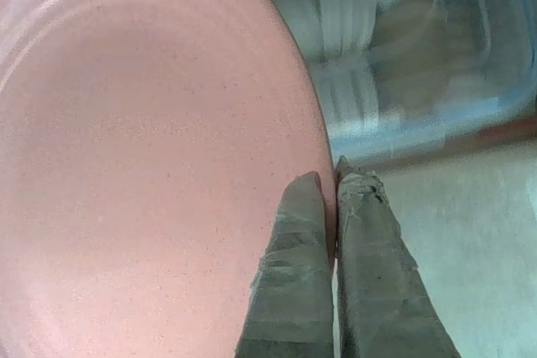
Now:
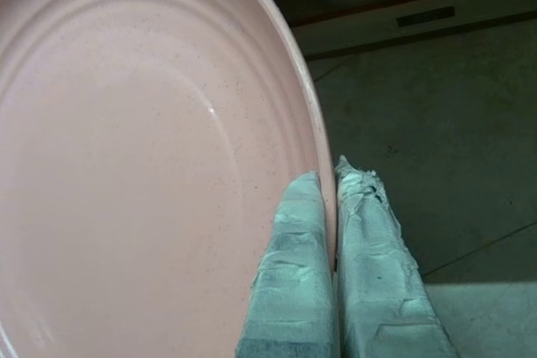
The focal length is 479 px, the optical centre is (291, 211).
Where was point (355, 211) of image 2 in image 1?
moved
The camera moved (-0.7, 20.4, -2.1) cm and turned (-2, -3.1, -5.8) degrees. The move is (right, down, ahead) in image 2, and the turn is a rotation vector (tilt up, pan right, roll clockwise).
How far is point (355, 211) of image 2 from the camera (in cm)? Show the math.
In image 1: it moved, so can't triangulate
Estimated depth: about 12.6 cm
